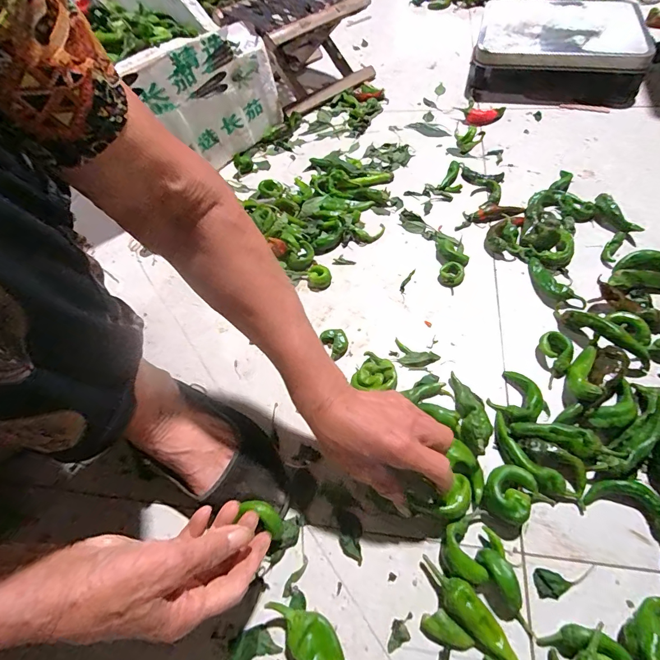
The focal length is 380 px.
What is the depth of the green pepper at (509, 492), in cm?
37.1
